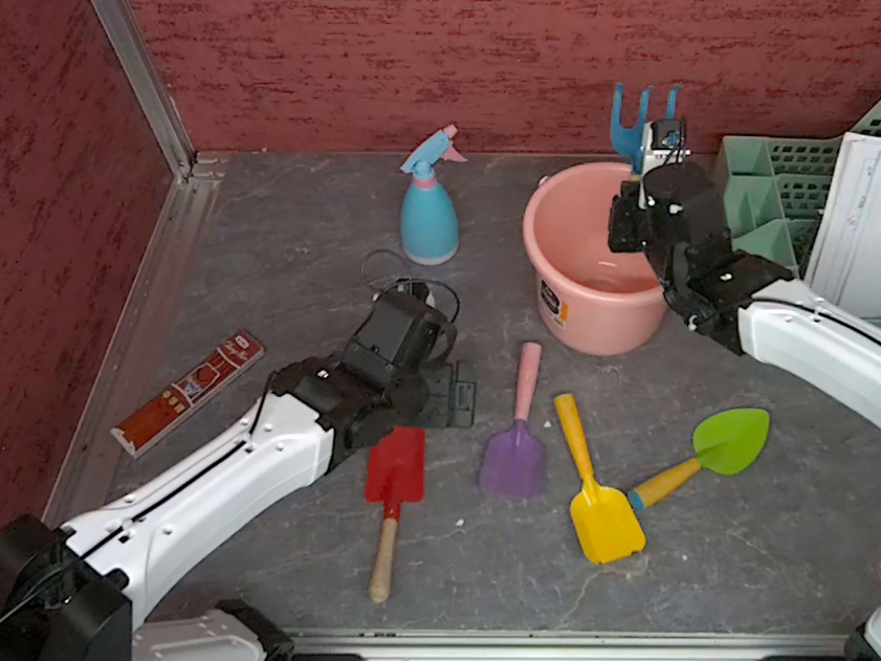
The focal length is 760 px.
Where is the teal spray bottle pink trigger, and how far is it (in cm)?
(431, 221), 106.8 cm
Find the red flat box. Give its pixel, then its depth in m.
(139, 432), 0.919 m
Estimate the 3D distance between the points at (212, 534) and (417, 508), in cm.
41.7
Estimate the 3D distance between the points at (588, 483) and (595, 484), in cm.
0.9
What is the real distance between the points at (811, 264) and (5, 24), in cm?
98.2
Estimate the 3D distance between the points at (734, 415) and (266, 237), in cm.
70.5
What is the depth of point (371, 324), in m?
0.658
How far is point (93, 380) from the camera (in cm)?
102.8
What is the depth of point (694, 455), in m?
0.916
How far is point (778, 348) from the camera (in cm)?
60.5
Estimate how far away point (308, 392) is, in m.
0.590
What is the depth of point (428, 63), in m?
1.125
